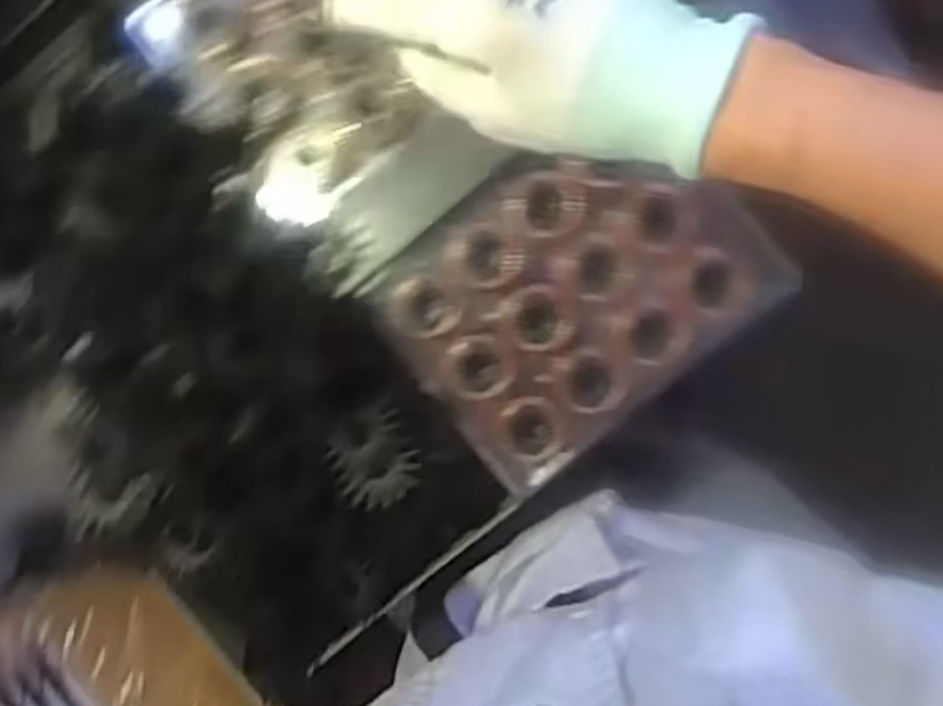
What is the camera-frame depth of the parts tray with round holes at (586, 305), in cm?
58.5
